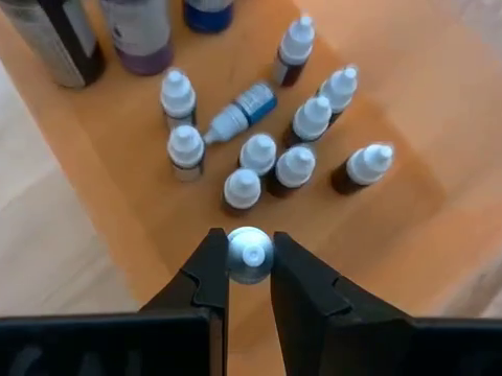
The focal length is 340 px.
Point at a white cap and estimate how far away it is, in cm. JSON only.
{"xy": [256, 157], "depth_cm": 16.3}
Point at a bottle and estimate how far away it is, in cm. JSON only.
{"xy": [361, 171], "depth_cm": 17.1}
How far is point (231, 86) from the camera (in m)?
0.213
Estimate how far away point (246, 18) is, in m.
0.227
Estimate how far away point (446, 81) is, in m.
0.228
